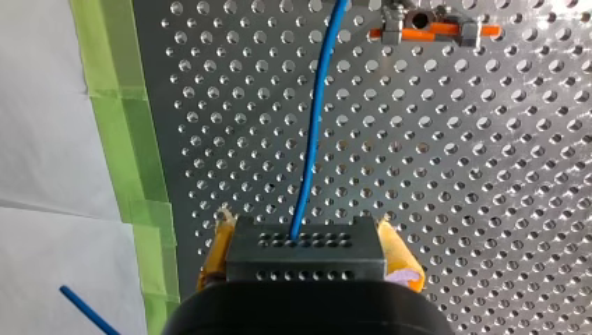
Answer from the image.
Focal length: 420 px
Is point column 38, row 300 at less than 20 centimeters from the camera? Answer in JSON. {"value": false}
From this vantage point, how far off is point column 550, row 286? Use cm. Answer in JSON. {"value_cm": 35.0}
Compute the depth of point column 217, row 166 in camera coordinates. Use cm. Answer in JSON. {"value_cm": 35.3}
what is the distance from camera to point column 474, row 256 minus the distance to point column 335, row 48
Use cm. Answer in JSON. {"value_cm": 5.3}
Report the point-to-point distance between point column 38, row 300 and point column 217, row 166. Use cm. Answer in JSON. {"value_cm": 29.2}
